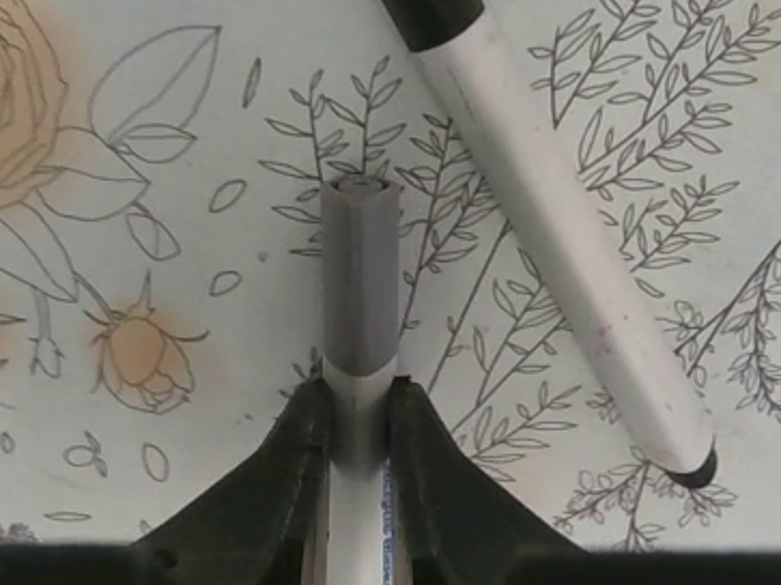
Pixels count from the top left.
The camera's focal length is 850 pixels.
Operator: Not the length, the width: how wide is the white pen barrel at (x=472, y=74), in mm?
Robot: Roughly 13 mm
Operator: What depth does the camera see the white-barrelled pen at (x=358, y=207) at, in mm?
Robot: Roughly 128 mm
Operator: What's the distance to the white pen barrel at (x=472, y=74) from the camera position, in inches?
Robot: Roughly 5 in
